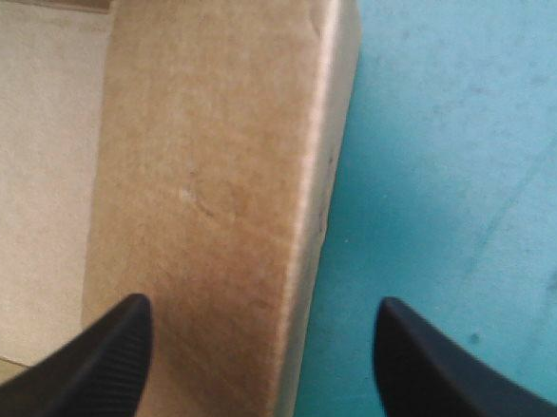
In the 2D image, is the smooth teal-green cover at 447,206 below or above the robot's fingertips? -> above
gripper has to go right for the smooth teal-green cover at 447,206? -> yes
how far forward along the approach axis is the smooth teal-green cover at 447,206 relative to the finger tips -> about 72 mm
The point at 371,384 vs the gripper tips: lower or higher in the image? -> lower
